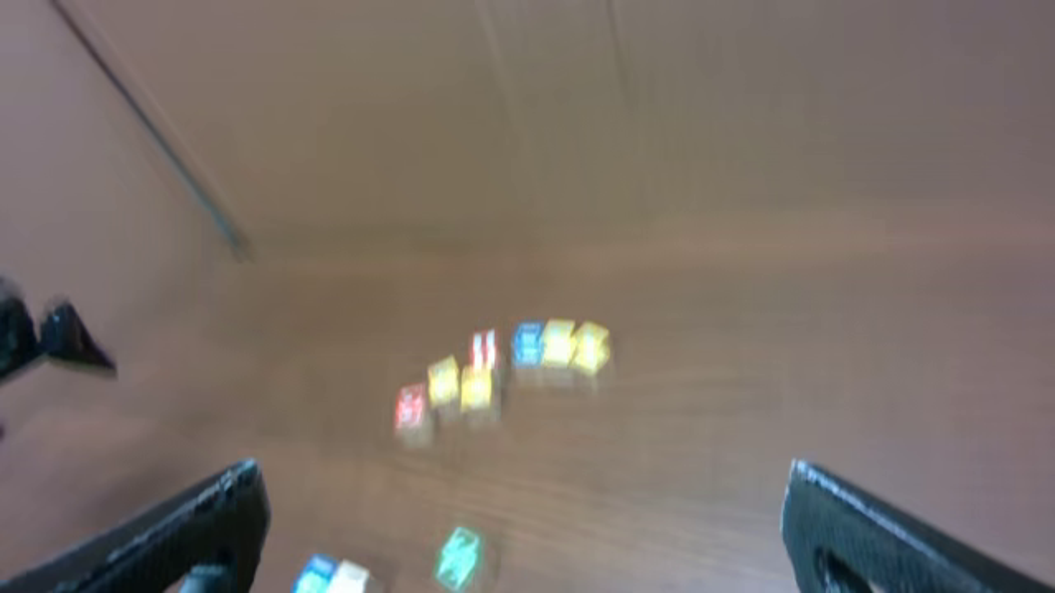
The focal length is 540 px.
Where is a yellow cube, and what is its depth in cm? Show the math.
Location: (557, 340)
Opposite edges: (558, 320), (558, 366)
Size in pixels = 366 - 320 = 46 px
Actual size ≈ 4.6 cm
Distance = focal length · actual size / size in pixels = 540 · 4.6 / 46 = 54.0 cm
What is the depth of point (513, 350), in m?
0.571
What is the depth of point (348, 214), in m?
0.860
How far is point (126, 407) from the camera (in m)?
0.728
